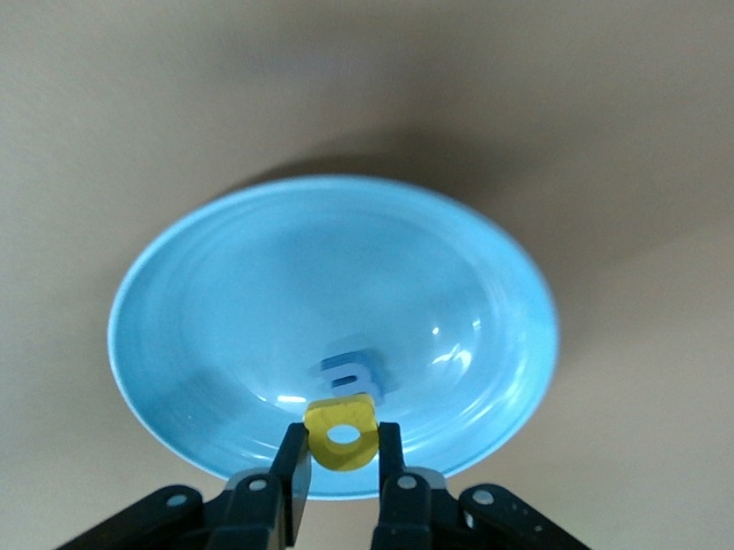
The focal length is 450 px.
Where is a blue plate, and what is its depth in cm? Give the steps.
Location: (299, 291)
Edges: (109, 328), (556, 323)
Apparent size = sqrt((556 - 109)^2 + (328 - 323)^2) = 447 px
Real size: about 18.3 cm
Distance = focal length * real size / apparent size = 450 * 18.3 / 447 = 18.4 cm
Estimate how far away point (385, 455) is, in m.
0.135
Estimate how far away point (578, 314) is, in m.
0.218
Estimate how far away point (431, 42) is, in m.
0.146
